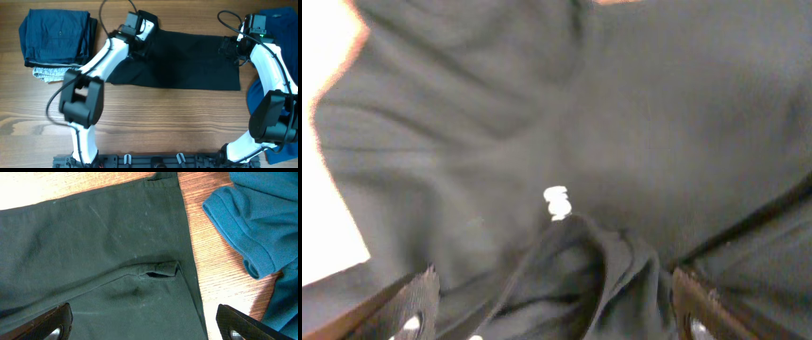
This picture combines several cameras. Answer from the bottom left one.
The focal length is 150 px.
The lateral correction needed for the side slit at (160, 271) is to the right.
The along-axis distance from the fingertips to the side slit at (160, 271) works out to 9cm.
